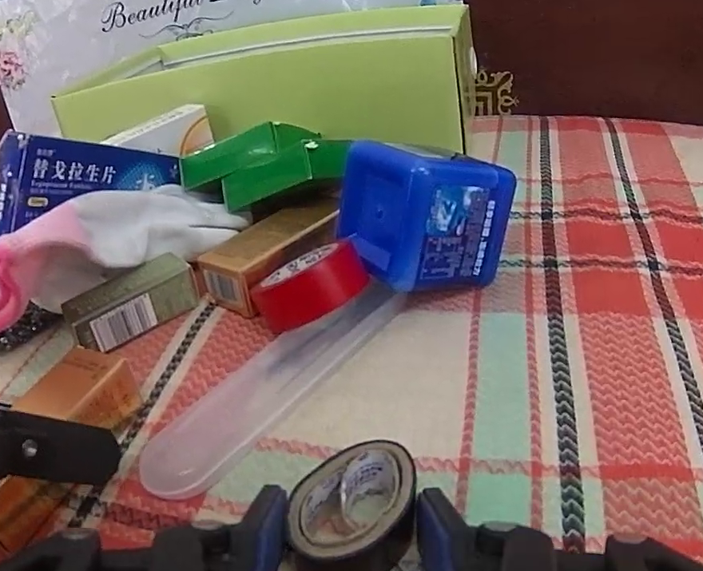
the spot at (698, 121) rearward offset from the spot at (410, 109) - 0.099 metres
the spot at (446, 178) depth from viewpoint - 0.226 metres
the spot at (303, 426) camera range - 0.201 metres
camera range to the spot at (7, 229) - 0.235 metres
